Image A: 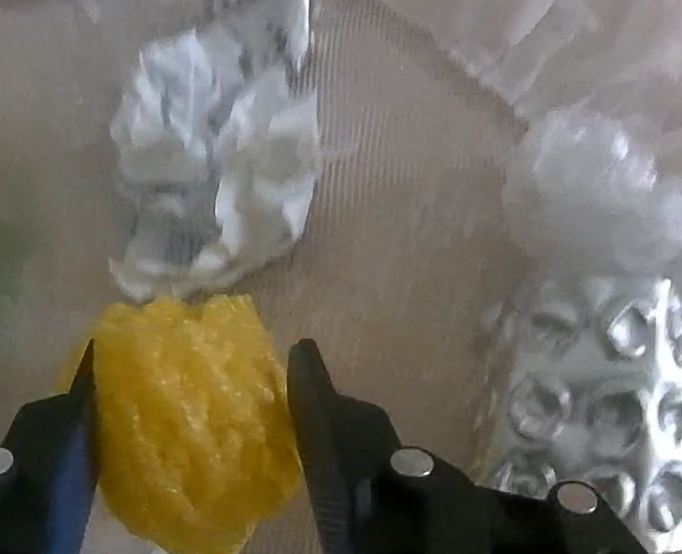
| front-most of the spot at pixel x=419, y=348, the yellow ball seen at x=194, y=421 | The yellow ball seen at x=194, y=421 |
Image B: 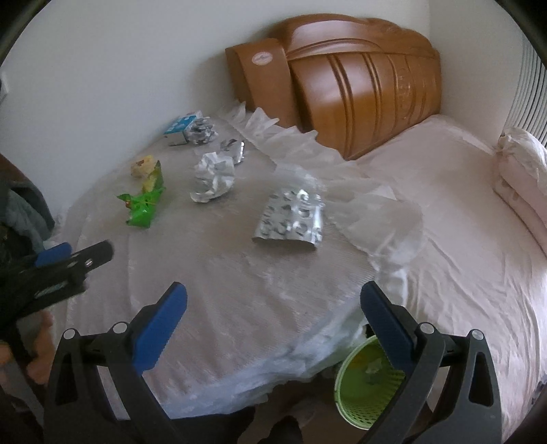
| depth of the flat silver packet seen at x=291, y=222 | 23 cm |
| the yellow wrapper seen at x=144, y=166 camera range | 39 cm |
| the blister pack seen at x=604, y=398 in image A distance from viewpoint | 13 cm |
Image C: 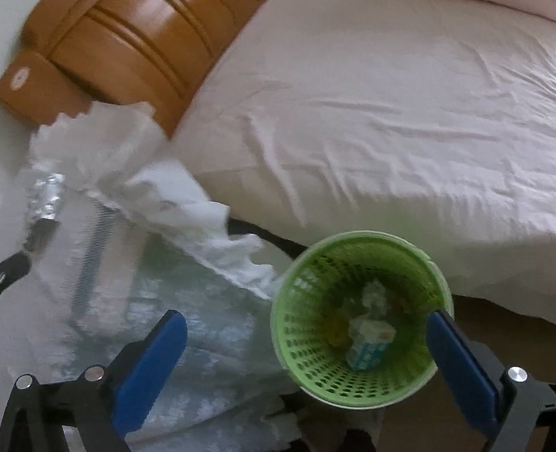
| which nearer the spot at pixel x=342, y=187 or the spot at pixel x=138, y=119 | The spot at pixel x=138, y=119 |
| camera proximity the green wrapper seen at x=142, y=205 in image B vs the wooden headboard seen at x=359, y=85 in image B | The green wrapper |
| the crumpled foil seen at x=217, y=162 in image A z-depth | 17 cm |
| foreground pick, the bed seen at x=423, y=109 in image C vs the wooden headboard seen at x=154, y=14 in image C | The bed |
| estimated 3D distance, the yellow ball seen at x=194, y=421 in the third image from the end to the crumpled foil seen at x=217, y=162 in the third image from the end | 9 cm |
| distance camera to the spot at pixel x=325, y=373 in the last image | 45 cm |
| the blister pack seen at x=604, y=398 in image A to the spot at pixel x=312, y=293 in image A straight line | 10 cm |
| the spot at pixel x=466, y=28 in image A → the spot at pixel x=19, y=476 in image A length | 21 cm |
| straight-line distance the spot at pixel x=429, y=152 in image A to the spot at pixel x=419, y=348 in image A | 7 cm |
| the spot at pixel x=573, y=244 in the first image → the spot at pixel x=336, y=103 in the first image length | 11 cm |
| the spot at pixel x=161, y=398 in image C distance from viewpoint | 34 cm |
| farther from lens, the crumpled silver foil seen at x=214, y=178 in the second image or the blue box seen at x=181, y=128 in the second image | The blue box |
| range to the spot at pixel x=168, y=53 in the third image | 66 cm |
